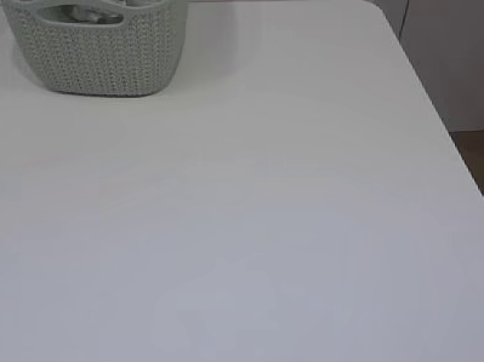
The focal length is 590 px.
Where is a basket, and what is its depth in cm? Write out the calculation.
Location: (126, 57)
Endpoints: (21, 48), (181, 48)
Apparent size = 181 - 21 = 160 px
True size ≈ 13.8 cm
Depth = focal length * true size / apparent size = 590 * 13.8 / 160 = 50.9 cm
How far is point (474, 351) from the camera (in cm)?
38.9
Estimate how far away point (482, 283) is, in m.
0.427
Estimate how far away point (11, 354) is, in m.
0.373
